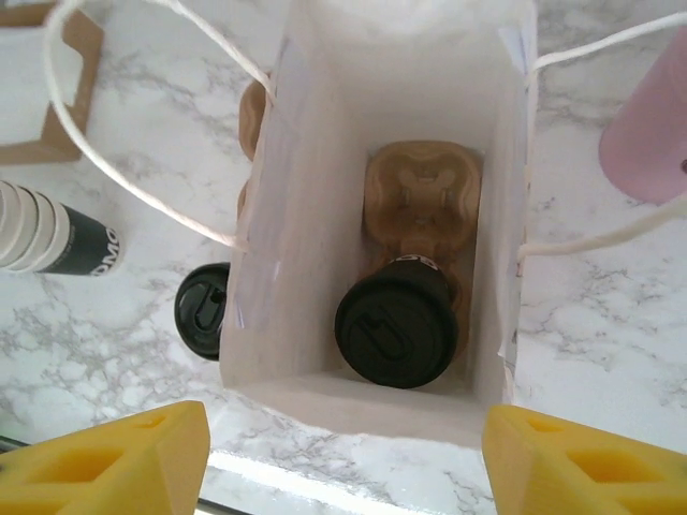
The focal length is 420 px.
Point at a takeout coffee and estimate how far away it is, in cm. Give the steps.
Position in the image: (397, 321)
Endpoints: (369, 276), (433, 379)
Size in the image = √((433 − 369)² + (379 − 276)²) = 121 px
True size ≈ 8.6 cm
Distance from the camera = focal length × true size ÷ size in the image = 420 × 8.6 ÷ 121 = 29.9 cm
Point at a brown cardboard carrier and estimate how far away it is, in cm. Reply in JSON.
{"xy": [421, 194], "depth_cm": 42.4}
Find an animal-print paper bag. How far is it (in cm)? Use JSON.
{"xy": [322, 140], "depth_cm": 28.0}
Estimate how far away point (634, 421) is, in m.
0.36
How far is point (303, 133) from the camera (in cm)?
24.5
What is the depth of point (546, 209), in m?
0.41
